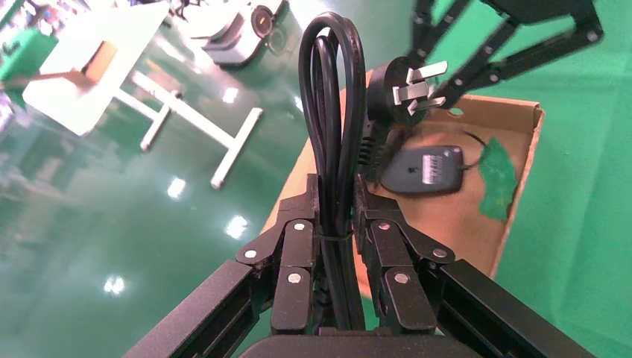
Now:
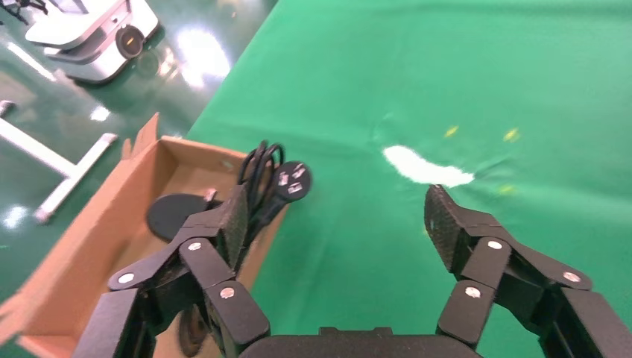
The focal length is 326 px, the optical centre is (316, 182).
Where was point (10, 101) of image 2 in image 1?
[178, 90]
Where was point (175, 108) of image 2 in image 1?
hidden
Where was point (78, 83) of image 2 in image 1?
[224, 67]
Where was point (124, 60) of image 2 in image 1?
[259, 39]
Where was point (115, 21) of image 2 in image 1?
[249, 4]
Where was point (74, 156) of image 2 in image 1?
[233, 131]
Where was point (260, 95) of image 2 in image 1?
[467, 39]
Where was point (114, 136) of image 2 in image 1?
[261, 110]
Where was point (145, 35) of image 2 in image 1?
[273, 12]
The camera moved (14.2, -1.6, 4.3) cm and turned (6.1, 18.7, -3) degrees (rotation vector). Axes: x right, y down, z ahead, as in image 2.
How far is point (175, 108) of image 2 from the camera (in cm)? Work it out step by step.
In image 1: hidden, so can't triangulate
Estimated depth ≈ 161.7 cm
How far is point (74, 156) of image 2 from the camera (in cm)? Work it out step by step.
In image 1: (233, 131)
Lens distortion: small
Corrected for the turn = (233, 131) rotated by (-6.1, -18.7, 3) degrees = (109, 153)
Parallax in x = 109 - 74 = 35 px
Pixels from centre = 109 - 316 = -207 px
Depth = (focal length * move right - pixels from centre * move ahead) / parallax = (326 * 14.2 - (-207) * 4.3) / 35 = (4629.2 - (-890.1)) / 35 = 5519.3 / 35 = 157.7 cm
